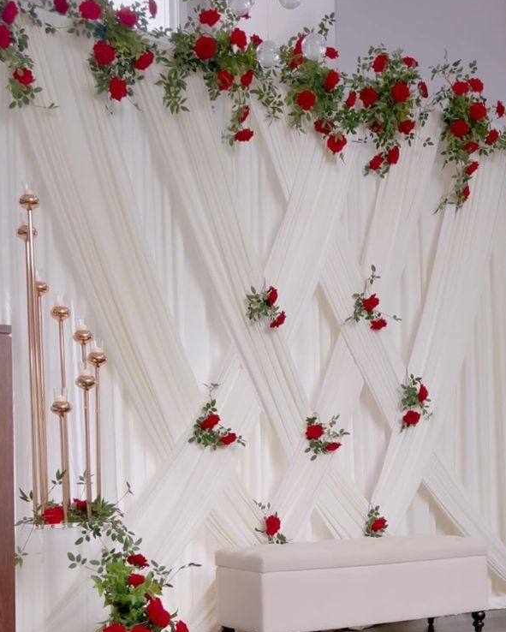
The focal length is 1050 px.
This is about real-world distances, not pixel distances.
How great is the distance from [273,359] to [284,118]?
121 centimetres

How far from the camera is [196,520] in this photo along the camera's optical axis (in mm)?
4643

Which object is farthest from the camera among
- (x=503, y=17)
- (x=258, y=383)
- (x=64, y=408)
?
(x=503, y=17)

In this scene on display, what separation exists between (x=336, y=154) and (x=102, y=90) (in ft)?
4.28

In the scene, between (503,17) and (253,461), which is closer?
(253,461)

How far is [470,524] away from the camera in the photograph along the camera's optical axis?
5543mm

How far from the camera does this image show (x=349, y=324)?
17.3ft

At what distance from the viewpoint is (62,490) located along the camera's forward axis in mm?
4356

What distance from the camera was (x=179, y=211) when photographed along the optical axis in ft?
15.9

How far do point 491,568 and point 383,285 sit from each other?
1.62 meters

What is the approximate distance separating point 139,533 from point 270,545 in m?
0.58

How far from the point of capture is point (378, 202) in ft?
17.9

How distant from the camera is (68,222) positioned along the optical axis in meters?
4.51

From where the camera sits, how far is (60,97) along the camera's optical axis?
14.9 ft

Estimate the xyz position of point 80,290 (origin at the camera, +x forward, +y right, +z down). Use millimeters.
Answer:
(4561, -750, -109)

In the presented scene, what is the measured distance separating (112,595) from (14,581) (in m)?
0.86

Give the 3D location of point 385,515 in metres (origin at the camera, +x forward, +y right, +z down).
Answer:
(5.25, 0.67, 1.00)

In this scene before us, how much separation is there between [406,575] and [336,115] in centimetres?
228

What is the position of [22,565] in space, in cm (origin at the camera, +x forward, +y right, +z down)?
(396, -87, 94)

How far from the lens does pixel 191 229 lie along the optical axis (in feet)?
15.9

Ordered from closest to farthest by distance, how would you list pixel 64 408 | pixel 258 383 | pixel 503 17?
pixel 64 408, pixel 258 383, pixel 503 17

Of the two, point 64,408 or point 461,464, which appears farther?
point 461,464

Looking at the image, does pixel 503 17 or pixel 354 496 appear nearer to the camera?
pixel 354 496
